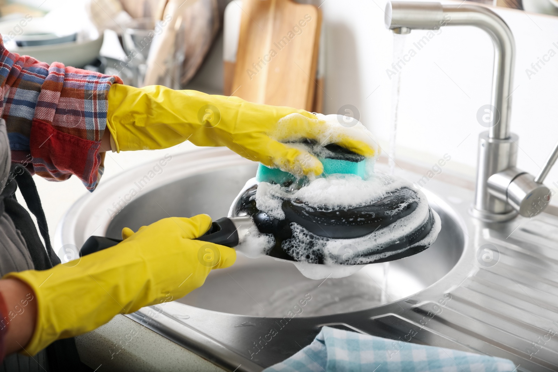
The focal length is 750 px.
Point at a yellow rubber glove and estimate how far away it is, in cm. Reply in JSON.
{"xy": [225, 126], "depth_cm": 71.1}
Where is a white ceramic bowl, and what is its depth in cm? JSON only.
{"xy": [64, 52], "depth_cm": 106.2}
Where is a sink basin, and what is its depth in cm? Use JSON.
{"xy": [285, 278], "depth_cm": 88.8}
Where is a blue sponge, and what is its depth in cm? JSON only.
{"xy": [328, 170], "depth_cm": 68.8}
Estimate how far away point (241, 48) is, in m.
1.096
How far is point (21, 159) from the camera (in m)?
0.694
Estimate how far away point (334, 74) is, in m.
1.045
